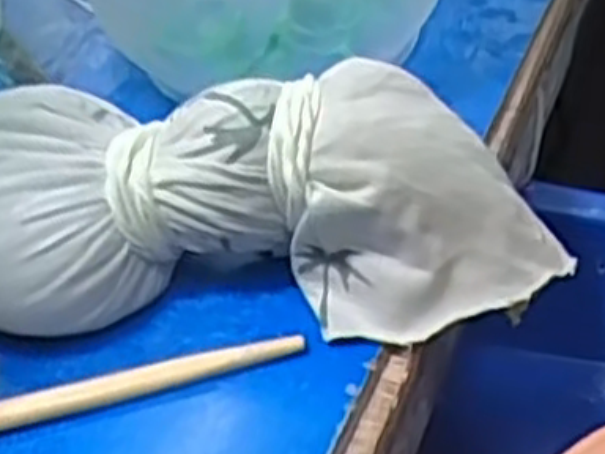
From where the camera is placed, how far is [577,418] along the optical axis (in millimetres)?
405

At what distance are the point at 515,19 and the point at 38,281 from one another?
0.590 feet

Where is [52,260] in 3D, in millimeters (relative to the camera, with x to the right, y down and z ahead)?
(-54, 7, 249)

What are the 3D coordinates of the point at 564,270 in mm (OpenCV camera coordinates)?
(64, 11, 265)

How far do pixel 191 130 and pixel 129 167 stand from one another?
0.054 ft

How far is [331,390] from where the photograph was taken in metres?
0.248

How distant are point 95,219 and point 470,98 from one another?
0.414ft

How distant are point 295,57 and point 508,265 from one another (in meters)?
0.109

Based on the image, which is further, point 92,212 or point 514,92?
point 514,92

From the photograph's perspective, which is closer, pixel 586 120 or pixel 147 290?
pixel 147 290

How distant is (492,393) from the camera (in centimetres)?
39.8

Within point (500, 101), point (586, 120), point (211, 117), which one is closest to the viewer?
point (211, 117)

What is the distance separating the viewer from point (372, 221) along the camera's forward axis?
24.6 cm

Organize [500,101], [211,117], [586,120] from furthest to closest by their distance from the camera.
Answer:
[586,120] → [500,101] → [211,117]

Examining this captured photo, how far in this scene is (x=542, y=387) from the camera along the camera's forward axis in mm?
404

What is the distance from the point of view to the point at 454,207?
251mm

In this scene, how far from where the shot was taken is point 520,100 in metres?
0.331

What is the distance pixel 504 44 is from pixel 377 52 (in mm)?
41

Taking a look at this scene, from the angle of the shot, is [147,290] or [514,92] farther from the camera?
[514,92]

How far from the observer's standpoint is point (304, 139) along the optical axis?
0.245 m

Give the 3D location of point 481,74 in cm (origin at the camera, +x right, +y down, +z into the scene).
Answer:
(5.5, -4.7, 33.2)

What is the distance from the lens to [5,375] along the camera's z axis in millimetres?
265

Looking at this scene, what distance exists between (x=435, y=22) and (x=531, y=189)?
0.070 meters
